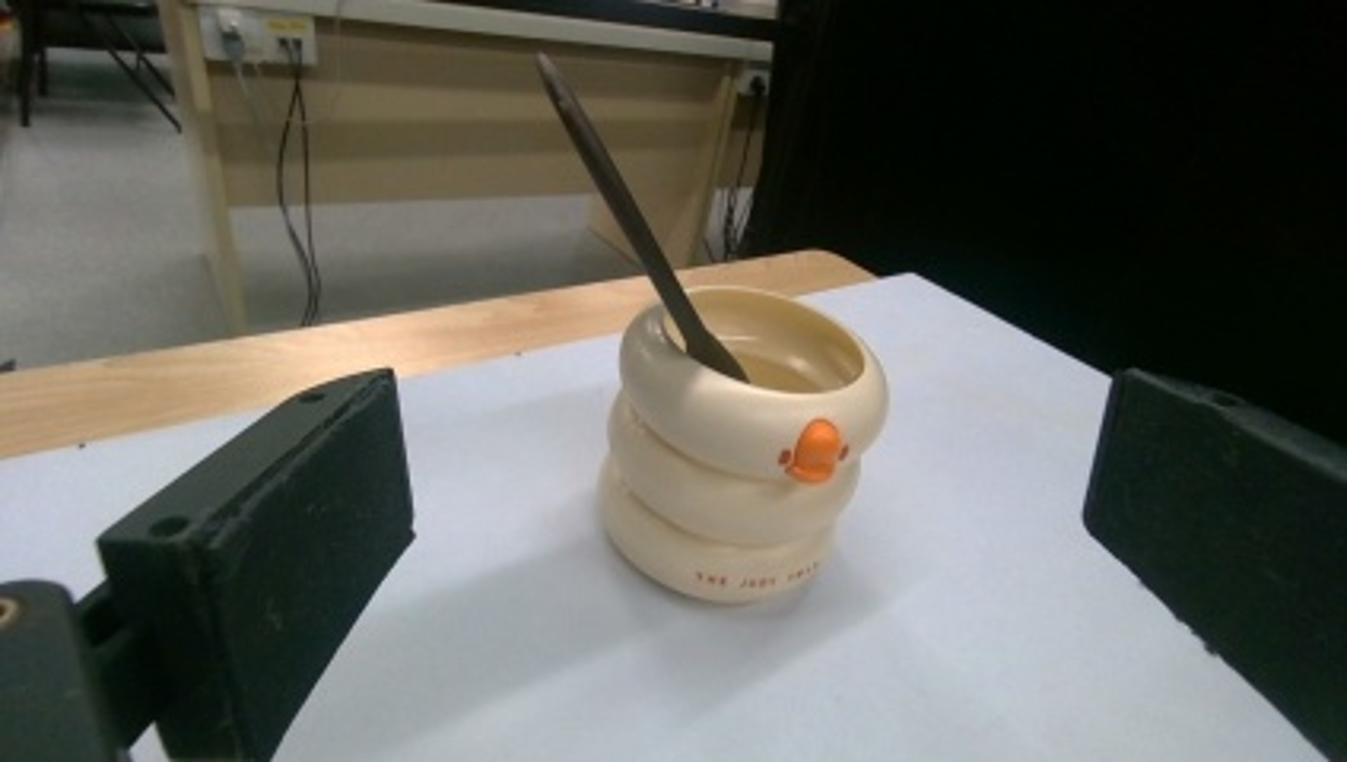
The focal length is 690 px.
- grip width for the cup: 10 cm
